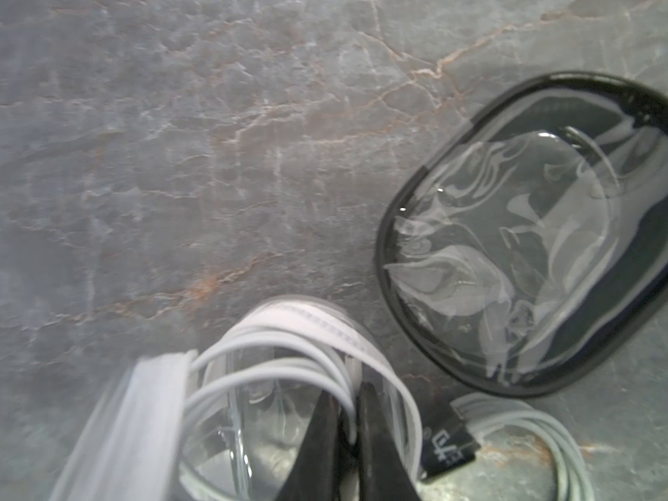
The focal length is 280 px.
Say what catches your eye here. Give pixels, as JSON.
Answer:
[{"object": "white cable", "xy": [254, 339]}]

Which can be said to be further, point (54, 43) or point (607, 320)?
point (54, 43)

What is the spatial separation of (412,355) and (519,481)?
2.39 inches

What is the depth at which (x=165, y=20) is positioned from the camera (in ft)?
0.536

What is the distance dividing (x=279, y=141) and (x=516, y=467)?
0.171 metres

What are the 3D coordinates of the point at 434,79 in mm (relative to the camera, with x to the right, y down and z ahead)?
(50, -78, 135)

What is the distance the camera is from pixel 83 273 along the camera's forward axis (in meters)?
0.154

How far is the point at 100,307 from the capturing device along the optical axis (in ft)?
0.492

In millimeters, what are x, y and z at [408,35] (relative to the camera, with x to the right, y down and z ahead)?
(38, -102, 139)

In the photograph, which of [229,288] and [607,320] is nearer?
[607,320]

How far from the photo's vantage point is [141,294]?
0.483 ft

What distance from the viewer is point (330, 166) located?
138 mm

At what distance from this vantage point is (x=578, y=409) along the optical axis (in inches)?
4.40

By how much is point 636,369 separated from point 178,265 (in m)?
0.207

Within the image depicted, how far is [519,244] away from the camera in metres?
0.120

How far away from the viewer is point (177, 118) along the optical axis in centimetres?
15.5

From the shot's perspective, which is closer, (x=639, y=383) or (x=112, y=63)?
(x=639, y=383)

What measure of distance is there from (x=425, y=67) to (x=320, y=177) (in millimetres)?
73
